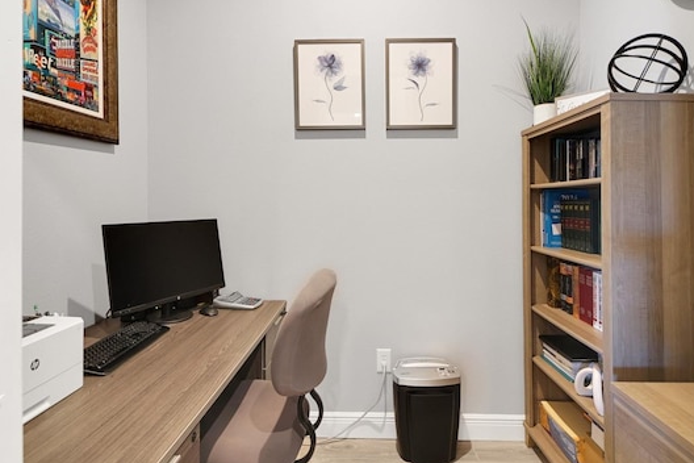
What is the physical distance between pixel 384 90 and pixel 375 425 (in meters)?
1.77

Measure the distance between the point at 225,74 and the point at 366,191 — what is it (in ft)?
3.19

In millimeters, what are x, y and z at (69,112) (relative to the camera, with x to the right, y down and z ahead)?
(-1072, -465, 1645)

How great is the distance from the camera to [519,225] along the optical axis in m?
2.09

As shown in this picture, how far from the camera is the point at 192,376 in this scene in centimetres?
125

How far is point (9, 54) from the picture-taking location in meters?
0.43

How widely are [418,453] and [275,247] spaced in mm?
1220

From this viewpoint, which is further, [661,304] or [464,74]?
[464,74]

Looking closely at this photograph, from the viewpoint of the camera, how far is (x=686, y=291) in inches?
50.0

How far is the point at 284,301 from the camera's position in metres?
2.14

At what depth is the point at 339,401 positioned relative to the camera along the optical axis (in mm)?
2234

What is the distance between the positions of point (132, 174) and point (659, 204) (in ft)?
7.46

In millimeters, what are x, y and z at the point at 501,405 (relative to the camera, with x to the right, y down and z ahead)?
(821, 919, 2153)

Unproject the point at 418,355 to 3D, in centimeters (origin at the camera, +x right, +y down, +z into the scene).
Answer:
(38, 66, 218)

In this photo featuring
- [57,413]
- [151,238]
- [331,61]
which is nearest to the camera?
[57,413]

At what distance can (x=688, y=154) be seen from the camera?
4.13 feet

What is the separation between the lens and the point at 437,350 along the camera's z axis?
2.17 m

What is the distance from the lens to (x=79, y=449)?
36.3 inches

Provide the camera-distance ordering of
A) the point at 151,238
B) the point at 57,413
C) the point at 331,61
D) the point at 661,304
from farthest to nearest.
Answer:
the point at 331,61, the point at 151,238, the point at 661,304, the point at 57,413

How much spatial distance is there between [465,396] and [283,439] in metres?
1.23

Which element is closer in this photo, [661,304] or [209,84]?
[661,304]

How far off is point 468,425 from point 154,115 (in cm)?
234
